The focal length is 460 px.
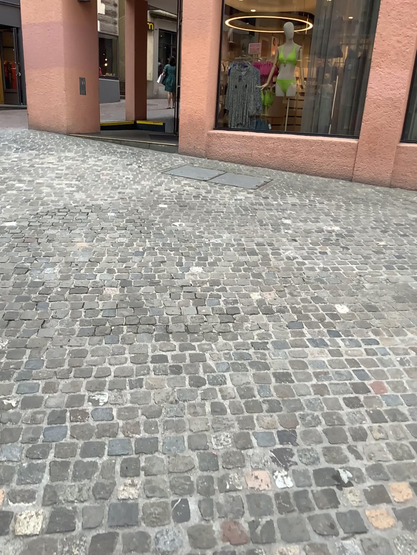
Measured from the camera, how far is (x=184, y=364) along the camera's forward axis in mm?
2453

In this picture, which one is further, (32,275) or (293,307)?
(32,275)

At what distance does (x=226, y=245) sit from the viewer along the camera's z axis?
3.97 m

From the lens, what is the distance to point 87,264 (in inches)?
138

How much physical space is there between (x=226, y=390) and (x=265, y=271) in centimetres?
144

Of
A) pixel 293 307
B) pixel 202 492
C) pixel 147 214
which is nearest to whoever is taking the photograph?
pixel 202 492

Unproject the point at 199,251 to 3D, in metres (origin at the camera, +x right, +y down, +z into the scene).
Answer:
(-0.06, -0.17, 3.83)

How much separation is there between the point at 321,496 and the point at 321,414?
1.49 feet

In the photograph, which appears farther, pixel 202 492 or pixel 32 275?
pixel 32 275

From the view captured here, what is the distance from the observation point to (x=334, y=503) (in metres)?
1.71

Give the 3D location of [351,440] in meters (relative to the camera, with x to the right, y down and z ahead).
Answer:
(0.62, 0.73, 1.99)

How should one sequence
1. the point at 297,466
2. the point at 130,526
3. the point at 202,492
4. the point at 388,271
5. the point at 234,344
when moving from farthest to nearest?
1. the point at 388,271
2. the point at 234,344
3. the point at 297,466
4. the point at 202,492
5. the point at 130,526

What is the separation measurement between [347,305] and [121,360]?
60.8 inches

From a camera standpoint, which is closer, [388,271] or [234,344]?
[234,344]

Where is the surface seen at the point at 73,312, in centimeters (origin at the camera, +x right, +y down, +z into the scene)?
(-83, 25, 288)

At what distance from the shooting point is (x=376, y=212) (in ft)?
16.1

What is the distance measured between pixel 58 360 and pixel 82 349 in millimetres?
147

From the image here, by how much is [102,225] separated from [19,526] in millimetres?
3007

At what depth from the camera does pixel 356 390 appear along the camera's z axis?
2.30 m

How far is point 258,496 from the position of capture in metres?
1.72

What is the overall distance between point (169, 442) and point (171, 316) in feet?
3.45

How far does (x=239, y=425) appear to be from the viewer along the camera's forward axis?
6.71ft

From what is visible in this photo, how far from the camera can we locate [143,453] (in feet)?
6.17
